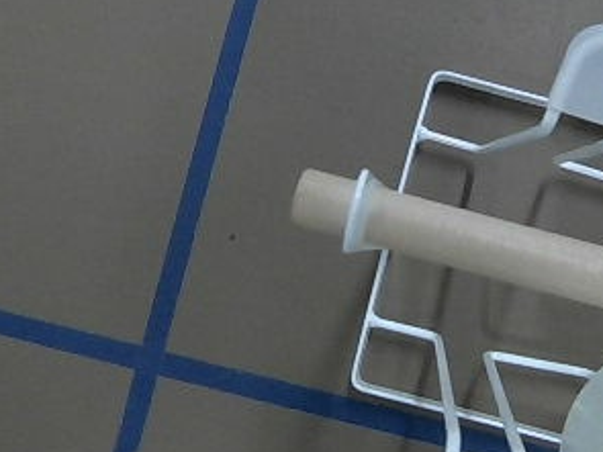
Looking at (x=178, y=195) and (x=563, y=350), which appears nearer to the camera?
(x=563, y=350)

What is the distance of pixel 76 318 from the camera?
40.8cm

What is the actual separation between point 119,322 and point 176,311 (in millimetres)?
24

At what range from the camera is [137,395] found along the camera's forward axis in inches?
15.84

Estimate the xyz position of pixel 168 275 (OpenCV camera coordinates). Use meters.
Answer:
(-0.054, 0.020, 0.403)

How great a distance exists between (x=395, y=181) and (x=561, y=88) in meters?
0.16

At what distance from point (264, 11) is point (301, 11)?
0.62 inches

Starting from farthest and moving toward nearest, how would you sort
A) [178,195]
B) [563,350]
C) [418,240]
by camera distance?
[178,195]
[563,350]
[418,240]

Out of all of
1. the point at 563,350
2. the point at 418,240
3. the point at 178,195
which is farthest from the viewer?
the point at 178,195

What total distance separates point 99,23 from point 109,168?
0.207ft

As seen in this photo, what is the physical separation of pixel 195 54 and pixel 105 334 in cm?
12.2

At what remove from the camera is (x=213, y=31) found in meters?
0.40

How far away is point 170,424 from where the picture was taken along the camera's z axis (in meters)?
0.40

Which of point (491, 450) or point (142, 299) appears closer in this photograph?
point (491, 450)

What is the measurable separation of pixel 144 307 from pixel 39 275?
4.7cm

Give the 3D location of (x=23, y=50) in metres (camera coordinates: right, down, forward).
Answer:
(-0.119, -0.076, 0.417)

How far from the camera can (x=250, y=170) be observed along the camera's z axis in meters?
0.40

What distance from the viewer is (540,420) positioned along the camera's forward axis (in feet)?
1.23

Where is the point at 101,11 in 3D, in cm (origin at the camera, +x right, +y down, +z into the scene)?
(-8.6, -9.3, 41.2)

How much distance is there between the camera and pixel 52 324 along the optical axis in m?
0.41

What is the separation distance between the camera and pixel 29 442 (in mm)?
409

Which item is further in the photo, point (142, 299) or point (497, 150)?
point (142, 299)

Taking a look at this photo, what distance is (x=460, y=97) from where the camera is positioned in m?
0.38
